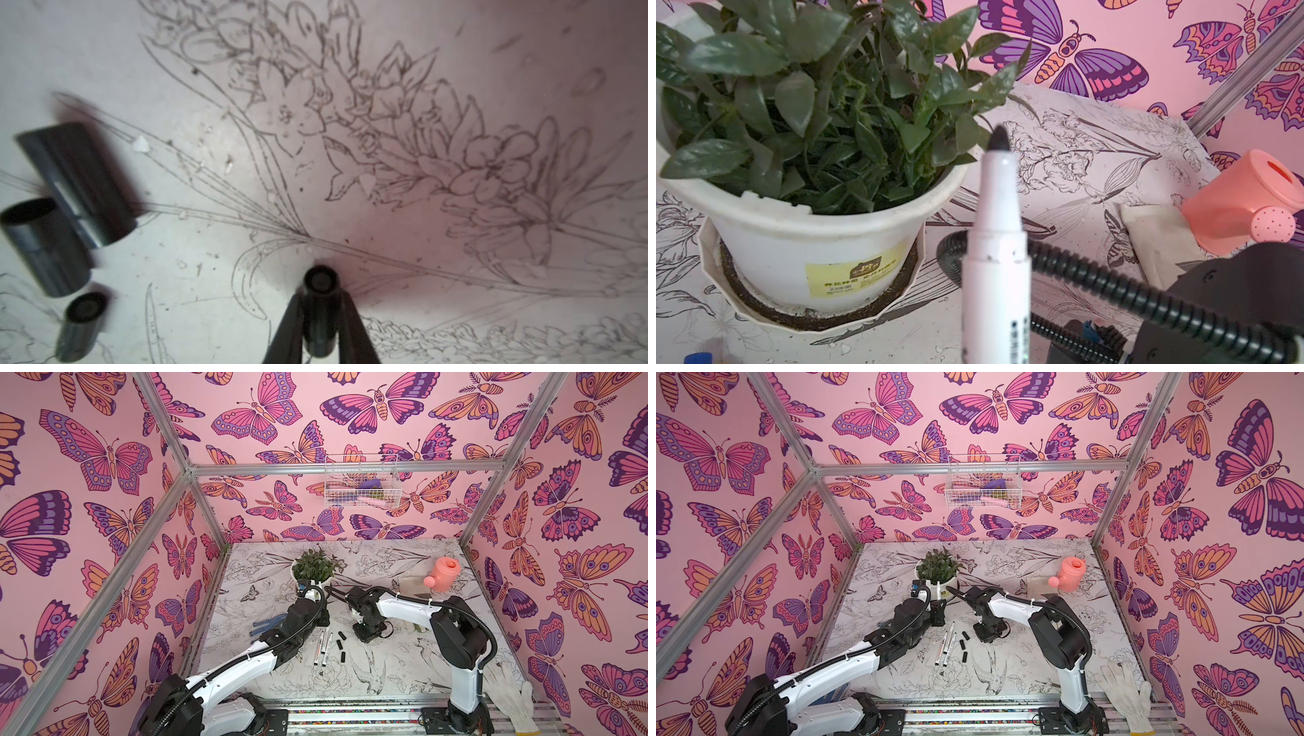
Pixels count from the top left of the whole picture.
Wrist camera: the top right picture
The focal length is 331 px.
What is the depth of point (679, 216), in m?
0.255
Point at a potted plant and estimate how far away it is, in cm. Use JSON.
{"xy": [802, 110], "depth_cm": 11.8}
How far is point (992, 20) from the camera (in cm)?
47.7
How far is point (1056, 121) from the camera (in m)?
0.530
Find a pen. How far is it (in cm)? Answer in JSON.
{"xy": [997, 289], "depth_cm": 5.6}
